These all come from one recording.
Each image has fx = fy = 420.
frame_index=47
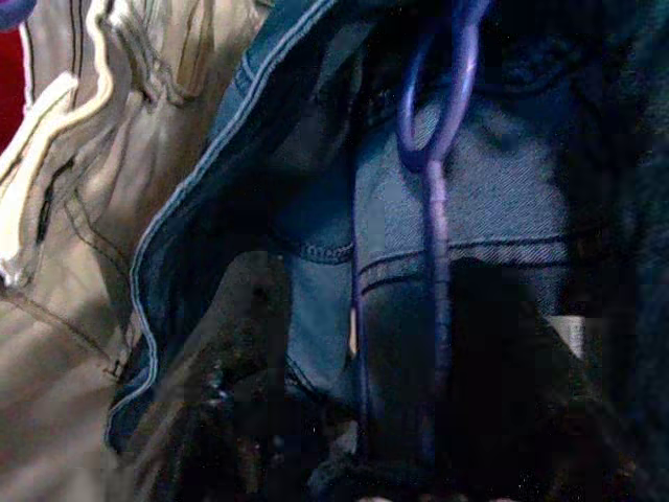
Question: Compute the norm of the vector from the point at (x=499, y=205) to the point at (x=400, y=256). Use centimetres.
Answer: 2.9cm.

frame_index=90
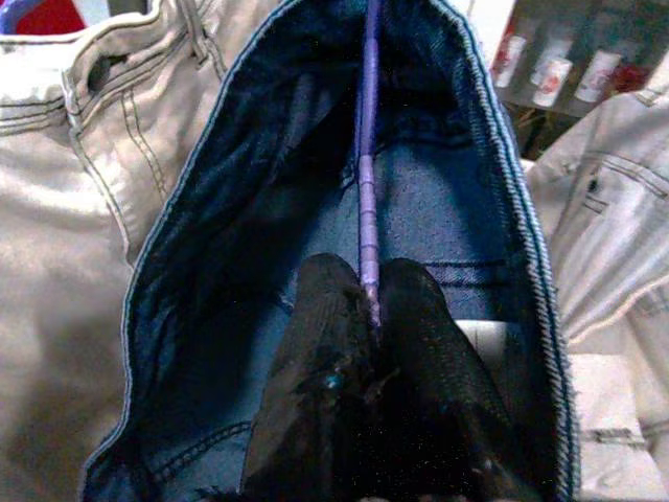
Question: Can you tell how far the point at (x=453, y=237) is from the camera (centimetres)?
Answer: 12.1cm.

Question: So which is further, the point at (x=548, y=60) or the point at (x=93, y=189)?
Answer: The point at (x=548, y=60).

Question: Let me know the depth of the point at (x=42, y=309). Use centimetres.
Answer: 21.2cm.

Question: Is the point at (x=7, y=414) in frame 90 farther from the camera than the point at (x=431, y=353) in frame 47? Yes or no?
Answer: Yes.

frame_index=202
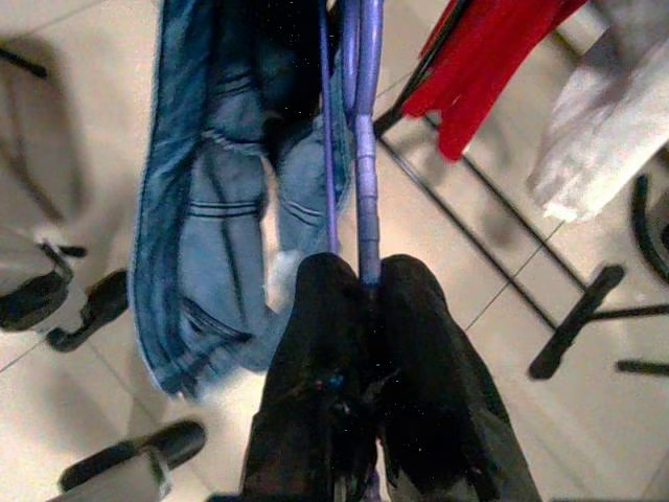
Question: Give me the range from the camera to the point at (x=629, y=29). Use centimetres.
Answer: 47.7cm.

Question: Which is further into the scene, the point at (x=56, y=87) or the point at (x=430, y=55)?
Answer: The point at (x=56, y=87).

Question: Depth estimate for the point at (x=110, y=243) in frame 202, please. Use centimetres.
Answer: 73.9cm.

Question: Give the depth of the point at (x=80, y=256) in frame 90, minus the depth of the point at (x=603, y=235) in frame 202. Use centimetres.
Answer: -76.7cm.

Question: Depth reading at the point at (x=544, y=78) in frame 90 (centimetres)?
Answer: 74.9cm.

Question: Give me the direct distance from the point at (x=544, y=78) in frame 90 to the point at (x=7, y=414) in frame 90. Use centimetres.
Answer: 84.8cm.

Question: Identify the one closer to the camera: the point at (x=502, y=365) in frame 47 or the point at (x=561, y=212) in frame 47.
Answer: The point at (x=502, y=365) in frame 47.

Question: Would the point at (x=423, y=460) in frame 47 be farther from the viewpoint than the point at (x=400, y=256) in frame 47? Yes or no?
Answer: No.

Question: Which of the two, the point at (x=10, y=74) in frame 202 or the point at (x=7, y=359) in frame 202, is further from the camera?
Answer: The point at (x=10, y=74) in frame 202.

